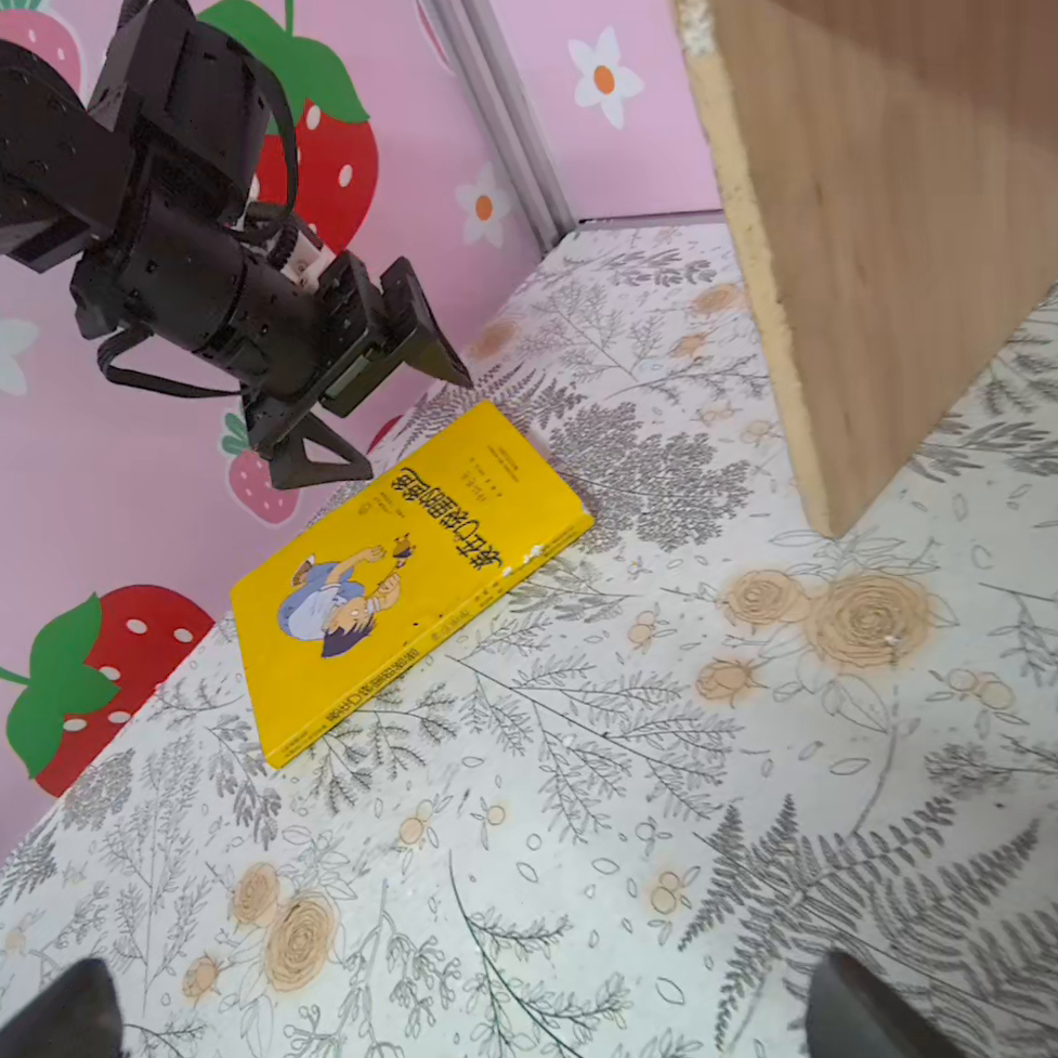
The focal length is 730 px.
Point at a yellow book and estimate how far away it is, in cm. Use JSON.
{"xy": [400, 567], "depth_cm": 41.0}
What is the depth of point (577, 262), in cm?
56.1
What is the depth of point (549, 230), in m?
0.645
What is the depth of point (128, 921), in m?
0.377
